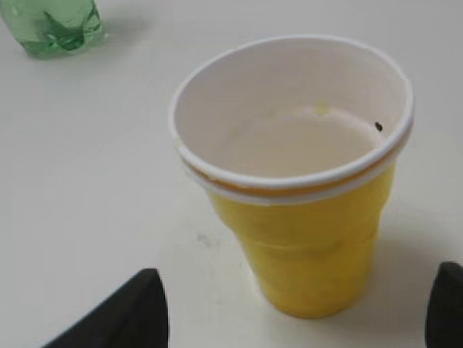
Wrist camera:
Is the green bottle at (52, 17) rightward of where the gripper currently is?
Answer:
No.
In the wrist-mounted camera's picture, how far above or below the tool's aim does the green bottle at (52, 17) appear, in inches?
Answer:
2.0 up
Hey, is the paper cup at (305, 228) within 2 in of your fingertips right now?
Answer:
Yes.
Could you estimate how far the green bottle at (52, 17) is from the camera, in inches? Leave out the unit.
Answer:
12.6
